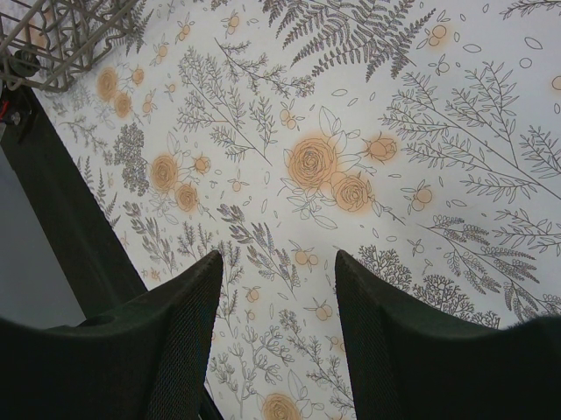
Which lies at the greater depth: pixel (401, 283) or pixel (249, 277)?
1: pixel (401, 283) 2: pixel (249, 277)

2

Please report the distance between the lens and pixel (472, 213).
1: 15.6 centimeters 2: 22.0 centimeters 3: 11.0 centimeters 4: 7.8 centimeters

2

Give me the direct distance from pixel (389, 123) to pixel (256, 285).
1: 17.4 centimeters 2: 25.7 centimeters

1

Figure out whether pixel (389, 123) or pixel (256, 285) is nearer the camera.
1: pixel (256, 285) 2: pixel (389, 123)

2

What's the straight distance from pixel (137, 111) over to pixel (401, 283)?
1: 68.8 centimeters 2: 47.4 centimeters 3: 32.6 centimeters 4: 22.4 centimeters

3

